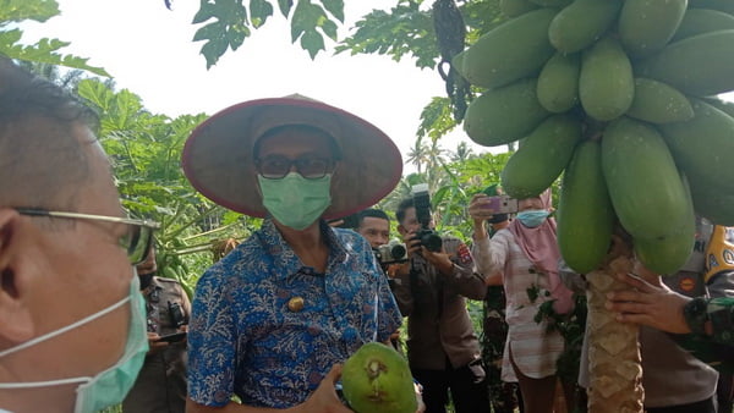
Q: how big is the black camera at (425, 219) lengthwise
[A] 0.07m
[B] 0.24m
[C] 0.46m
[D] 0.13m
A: [B]
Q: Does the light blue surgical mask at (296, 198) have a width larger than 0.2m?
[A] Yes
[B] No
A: [B]
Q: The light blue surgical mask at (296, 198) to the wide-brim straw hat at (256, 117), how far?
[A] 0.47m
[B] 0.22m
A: [B]
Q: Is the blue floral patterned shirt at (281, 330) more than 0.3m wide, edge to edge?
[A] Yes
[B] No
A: [A]
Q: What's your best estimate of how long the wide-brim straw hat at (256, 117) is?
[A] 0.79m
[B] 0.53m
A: [B]
